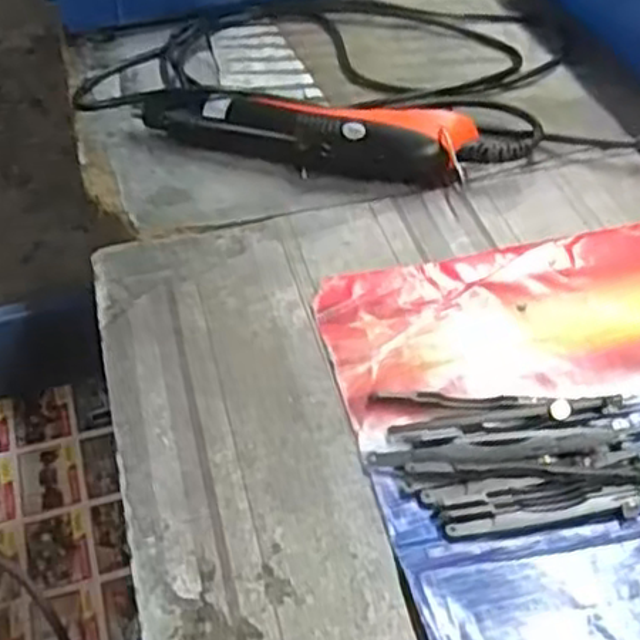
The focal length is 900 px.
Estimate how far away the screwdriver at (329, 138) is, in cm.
54.9
